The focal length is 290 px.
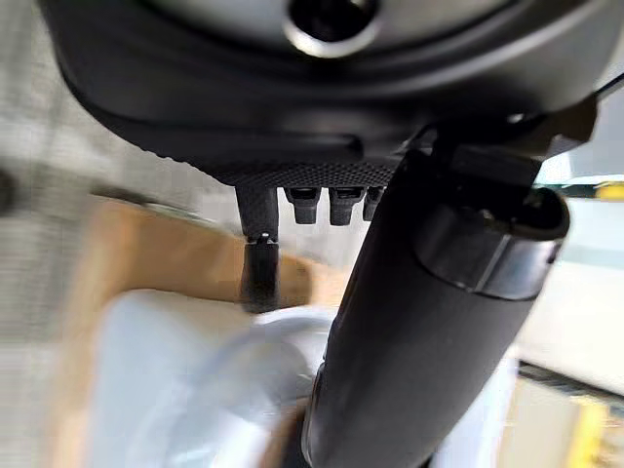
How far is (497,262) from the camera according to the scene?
0.058 meters

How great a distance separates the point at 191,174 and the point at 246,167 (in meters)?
0.467

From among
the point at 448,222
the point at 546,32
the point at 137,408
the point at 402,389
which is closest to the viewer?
the point at 546,32

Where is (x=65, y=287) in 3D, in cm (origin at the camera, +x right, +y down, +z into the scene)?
(-36.6, 5.3, 41.3)

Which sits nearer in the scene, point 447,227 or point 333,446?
point 447,227

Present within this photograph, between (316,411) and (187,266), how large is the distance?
0.275 meters

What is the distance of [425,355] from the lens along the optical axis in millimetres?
72

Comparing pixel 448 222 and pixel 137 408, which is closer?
pixel 448 222

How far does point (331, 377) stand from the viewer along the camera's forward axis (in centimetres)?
9.3

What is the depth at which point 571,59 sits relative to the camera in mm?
40

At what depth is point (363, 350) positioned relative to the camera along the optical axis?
0.081m

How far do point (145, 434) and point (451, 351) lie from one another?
22.1 cm

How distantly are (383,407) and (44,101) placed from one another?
0.518 meters

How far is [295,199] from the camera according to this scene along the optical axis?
14.6 cm

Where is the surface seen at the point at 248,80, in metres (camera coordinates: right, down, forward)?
(-0.013, -0.028, 0.049)

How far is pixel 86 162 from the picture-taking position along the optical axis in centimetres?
40.3

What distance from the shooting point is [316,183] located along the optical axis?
0.325 ft

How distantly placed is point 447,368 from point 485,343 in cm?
1.1

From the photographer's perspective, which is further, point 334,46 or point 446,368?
point 446,368

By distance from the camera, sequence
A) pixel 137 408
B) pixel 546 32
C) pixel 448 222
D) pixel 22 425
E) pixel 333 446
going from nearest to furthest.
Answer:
1. pixel 546 32
2. pixel 448 222
3. pixel 333 446
4. pixel 137 408
5. pixel 22 425

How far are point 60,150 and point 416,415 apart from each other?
1.675 feet

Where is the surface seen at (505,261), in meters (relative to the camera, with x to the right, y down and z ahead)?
(0.035, 0.003, 0.058)

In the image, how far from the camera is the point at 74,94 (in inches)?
2.17
